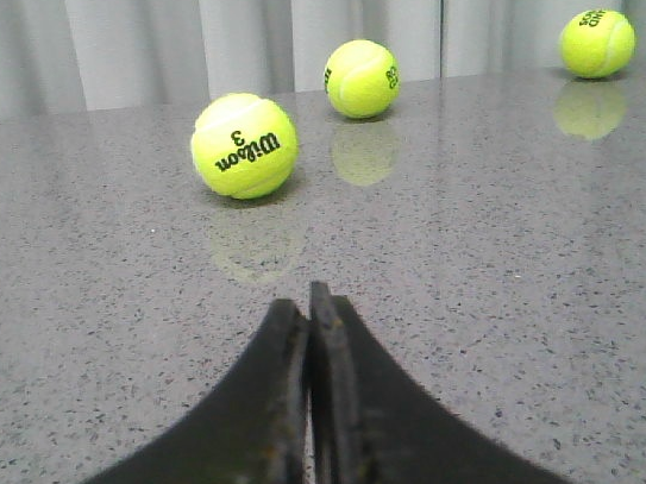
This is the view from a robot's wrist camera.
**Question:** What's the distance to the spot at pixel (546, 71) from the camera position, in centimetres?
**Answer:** ~61.5 centimetres

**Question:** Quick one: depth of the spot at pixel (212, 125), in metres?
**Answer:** ~0.345 metres

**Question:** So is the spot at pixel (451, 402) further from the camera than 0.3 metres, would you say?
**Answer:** no

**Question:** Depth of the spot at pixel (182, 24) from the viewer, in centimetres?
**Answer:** ~59.7 centimetres

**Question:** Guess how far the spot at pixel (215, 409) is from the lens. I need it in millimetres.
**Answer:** ~77 millimetres

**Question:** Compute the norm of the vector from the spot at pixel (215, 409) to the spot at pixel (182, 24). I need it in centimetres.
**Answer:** ~59.3 centimetres

